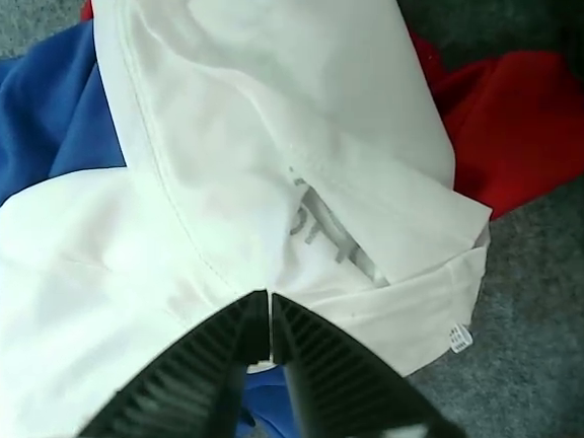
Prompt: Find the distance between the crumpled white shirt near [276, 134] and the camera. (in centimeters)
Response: approximately 17.7 cm

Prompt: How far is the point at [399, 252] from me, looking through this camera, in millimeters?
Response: approximately 174 mm

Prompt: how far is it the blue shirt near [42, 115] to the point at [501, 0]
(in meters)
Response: approximately 0.202 m

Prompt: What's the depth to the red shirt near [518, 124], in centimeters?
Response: approximately 18.3 cm

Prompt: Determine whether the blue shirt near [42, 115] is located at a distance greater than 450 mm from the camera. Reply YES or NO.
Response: NO

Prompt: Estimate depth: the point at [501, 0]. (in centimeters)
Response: approximately 19.6 cm

